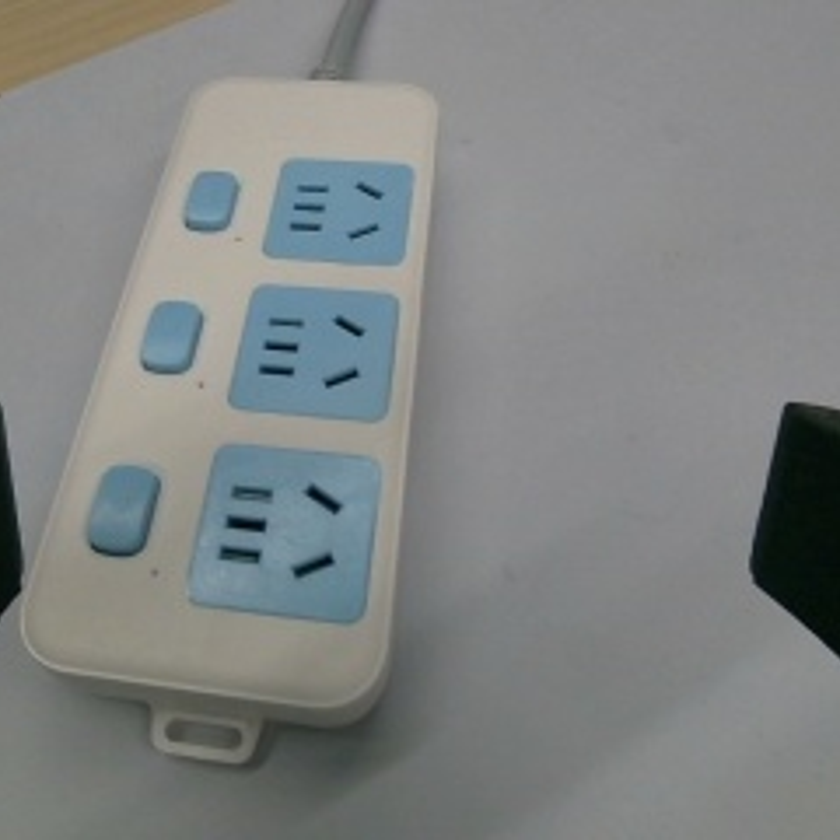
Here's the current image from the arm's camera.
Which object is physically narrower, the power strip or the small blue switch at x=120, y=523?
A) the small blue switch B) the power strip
A)
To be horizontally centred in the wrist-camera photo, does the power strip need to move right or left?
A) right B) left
A)
